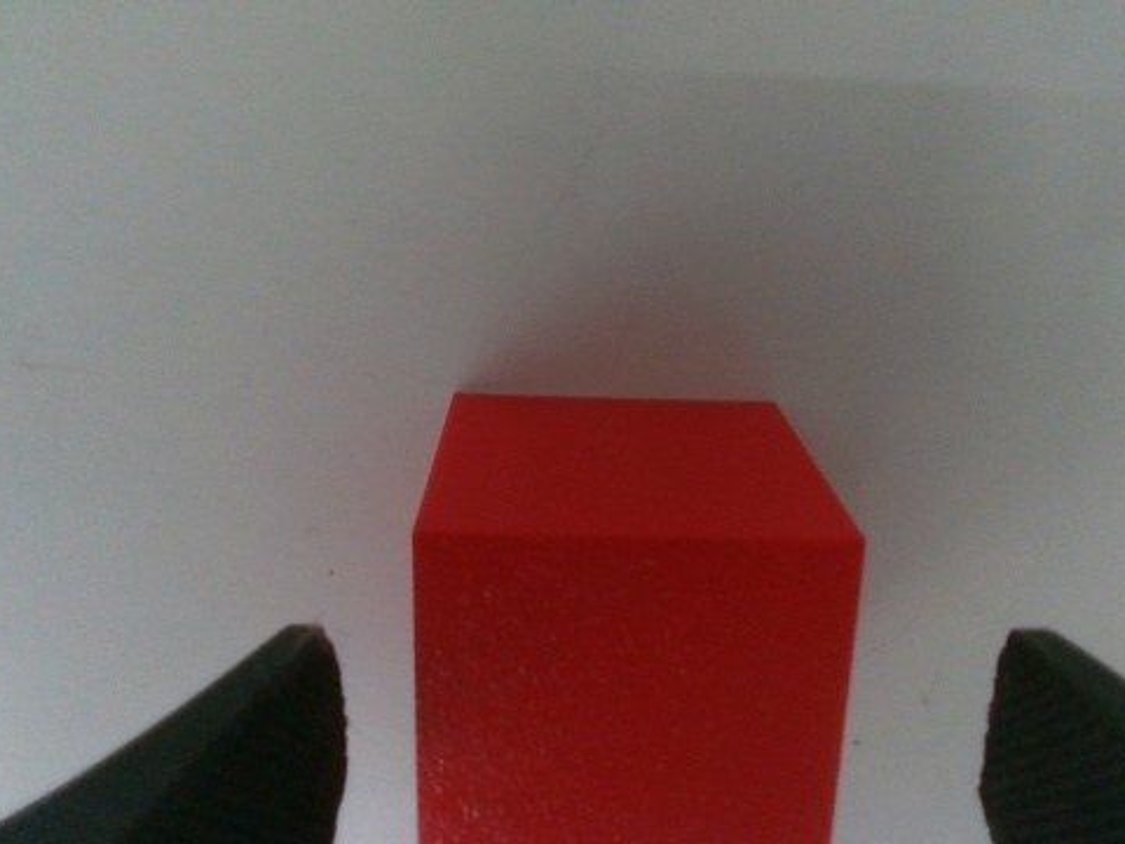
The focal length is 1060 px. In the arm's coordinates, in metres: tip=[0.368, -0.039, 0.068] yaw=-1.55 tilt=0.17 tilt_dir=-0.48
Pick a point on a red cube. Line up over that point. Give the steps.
Red cube: at (636, 634)
Spot straight below the gripper: (661, 713)
Error right in the picture ≈ -0.003 m
Error up in the picture ≈ 0.011 m
Picture right, in the arm's axes = (cos(yaw), sin(yaw)) = (cos(-1.55), sin(-1.55)) = (0.021, -1.000)
Picture up, in the arm's axes = (-sin(yaw), cos(yaw)) = (1.000, 0.021)
Move = error right · picture right + error up · picture up = -0.003 · (0.021, -1.000) + 0.011 · (1.000, 0.021) = (0.011, 0.003) m
New position = tip + move = (0.368, -0.039) + (0.011, 0.003) = (0.379, -0.036) m
Distance to move = √(0.011² + 0.003²) = 0.011 m
Lined up already (within 0.02 m)? 0.011 < 0.02, so yes
